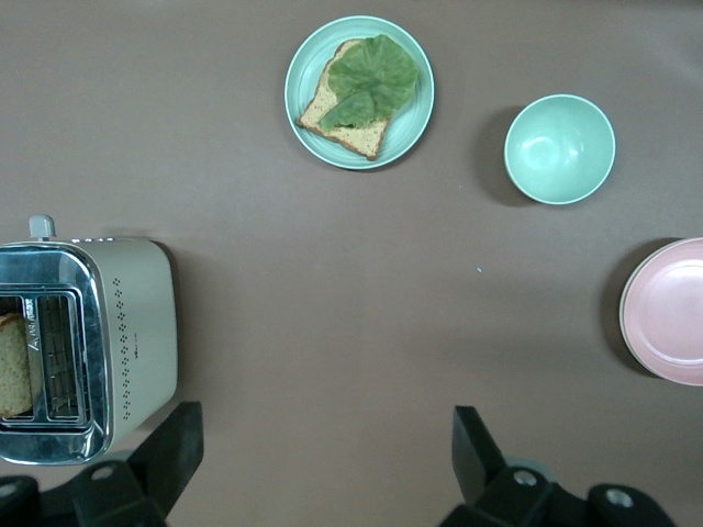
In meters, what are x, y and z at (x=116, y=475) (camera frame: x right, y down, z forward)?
(-0.058, 0.051, 0.104)

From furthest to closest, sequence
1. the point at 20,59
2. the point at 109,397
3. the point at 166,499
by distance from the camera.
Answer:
1. the point at 20,59
2. the point at 109,397
3. the point at 166,499

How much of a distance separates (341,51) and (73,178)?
1.402ft

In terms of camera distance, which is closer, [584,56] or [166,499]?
[166,499]

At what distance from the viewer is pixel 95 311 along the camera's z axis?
0.46 m

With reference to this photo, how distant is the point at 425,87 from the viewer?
56.7 centimetres

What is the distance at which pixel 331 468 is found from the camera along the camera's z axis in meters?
0.63

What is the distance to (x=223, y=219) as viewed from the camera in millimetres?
608

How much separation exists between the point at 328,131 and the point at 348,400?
0.38 metres

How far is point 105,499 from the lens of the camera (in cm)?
9.3

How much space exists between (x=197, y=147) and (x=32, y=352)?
326mm

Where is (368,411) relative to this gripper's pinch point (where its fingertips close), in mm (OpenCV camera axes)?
(30, 145, 453)

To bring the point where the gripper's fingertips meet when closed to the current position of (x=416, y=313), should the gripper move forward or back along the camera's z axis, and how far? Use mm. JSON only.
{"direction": "forward", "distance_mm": 437}

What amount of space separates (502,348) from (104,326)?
502 mm

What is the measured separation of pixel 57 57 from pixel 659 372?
0.94 meters

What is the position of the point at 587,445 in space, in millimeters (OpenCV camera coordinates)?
(330, 252, 601)

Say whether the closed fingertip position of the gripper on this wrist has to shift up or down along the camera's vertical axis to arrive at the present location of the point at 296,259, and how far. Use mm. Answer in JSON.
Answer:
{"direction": "up", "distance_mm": 74}

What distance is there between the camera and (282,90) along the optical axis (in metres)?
0.59

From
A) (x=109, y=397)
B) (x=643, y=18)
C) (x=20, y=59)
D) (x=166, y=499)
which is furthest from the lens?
(x=20, y=59)

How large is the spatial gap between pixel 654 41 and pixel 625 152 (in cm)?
14.5

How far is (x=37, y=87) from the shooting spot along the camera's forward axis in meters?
0.61

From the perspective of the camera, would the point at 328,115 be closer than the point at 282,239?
Yes

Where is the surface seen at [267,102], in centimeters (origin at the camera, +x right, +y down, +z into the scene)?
(-12.2, -23.1, 59.1)

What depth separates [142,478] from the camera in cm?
11.2

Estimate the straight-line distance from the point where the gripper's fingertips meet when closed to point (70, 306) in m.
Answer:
0.42

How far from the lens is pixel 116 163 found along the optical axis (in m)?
0.61
